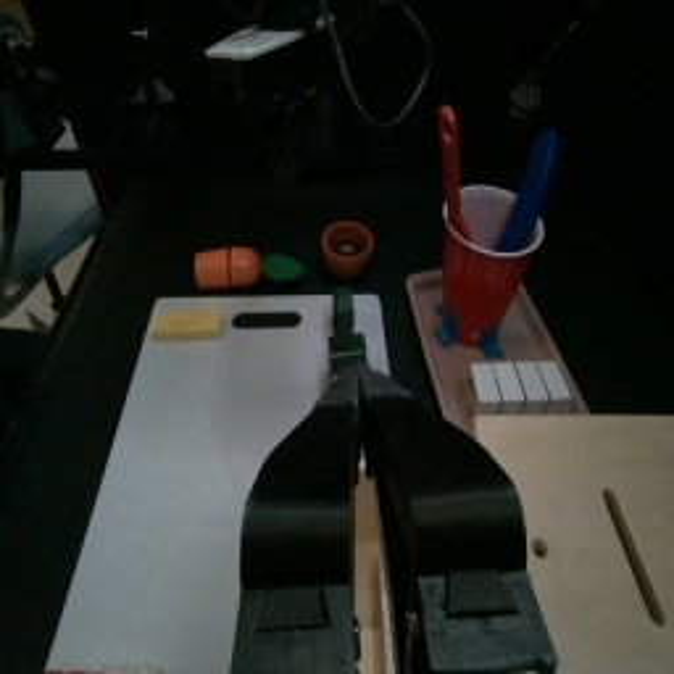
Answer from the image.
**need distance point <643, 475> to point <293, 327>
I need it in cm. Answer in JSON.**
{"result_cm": 35.4}

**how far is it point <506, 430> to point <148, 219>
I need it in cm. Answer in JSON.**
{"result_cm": 56.7}

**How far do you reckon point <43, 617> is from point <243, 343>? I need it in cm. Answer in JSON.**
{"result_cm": 25.7}

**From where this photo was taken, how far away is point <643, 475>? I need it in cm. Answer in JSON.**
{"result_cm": 27.2}

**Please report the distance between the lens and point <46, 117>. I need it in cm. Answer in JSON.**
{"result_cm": 75.3}

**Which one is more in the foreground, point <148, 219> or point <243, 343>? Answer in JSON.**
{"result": "point <243, 343>"}

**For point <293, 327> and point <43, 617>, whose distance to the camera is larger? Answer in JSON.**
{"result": "point <293, 327>"}

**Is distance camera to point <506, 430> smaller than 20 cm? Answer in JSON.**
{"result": false}

